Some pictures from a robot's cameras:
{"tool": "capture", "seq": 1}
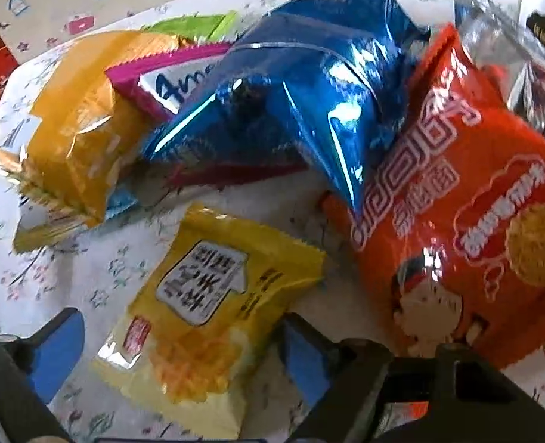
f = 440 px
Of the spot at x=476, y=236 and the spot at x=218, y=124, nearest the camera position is the spot at x=476, y=236.
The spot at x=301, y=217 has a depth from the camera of 195 millimetres.
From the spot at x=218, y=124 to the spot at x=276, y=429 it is 108 millimetres.
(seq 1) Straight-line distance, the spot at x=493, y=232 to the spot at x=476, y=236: 6 millimetres.
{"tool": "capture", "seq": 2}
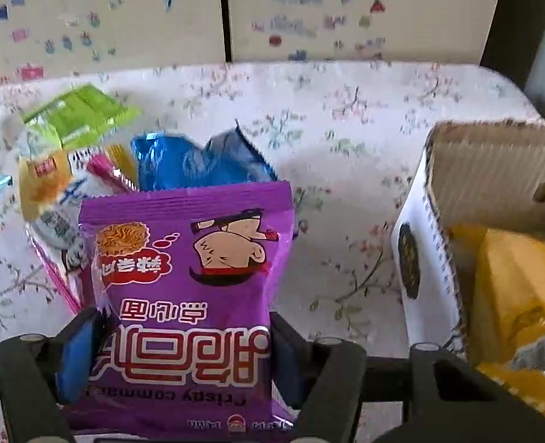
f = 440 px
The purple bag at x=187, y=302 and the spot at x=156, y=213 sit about 41 millimetres from each other.
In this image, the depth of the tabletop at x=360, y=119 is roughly 339 millimetres.
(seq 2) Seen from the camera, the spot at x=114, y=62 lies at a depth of 372 millimetres.
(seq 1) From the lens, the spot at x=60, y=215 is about 200 millimetres away.
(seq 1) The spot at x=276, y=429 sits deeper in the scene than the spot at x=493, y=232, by 32 millimetres.
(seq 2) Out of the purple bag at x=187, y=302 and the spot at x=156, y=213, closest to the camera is the purple bag at x=187, y=302.
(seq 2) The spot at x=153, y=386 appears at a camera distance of 106 millimetres.
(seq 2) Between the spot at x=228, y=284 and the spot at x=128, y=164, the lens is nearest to the spot at x=228, y=284.
